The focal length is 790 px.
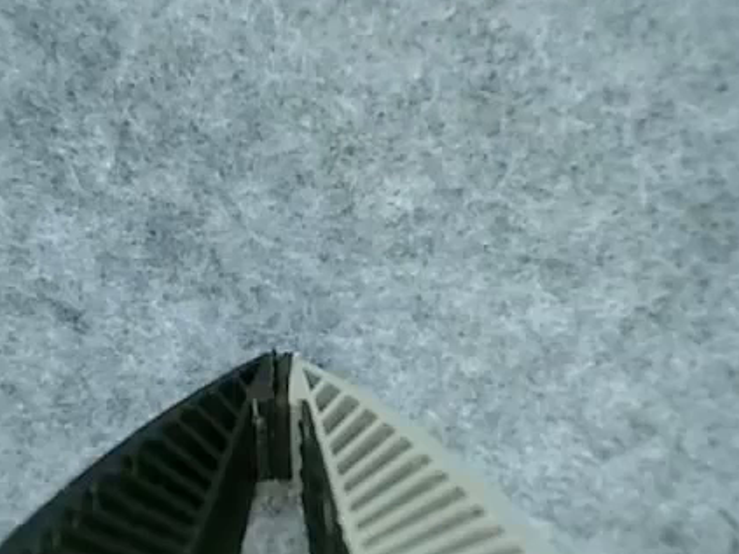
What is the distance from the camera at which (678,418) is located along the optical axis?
11.9cm

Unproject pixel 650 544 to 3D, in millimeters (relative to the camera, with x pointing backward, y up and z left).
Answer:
(-124, -40, -42)

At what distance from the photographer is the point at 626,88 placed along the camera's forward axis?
0.356 feet

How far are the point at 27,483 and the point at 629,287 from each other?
0.320 feet

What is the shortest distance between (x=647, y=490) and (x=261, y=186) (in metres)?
0.073

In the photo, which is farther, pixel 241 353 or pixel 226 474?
pixel 241 353

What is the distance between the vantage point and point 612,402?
11.9 centimetres

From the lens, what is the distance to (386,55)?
0.354ft

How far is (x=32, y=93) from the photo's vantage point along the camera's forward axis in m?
0.110

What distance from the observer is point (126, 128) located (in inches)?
4.38

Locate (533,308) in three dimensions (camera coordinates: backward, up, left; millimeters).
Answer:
(-116, -5, -24)

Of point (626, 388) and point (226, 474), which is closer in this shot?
point (226, 474)

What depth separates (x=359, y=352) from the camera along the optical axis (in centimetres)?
11.8

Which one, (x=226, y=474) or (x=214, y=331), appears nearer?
(x=226, y=474)

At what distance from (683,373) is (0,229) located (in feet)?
0.336

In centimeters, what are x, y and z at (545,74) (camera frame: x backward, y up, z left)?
(-10.8, 2.7, -2.4)

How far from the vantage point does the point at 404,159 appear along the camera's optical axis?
0.111 m

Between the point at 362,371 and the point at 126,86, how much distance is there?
0.177ft

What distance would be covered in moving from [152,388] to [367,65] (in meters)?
0.058

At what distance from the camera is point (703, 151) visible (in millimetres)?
110
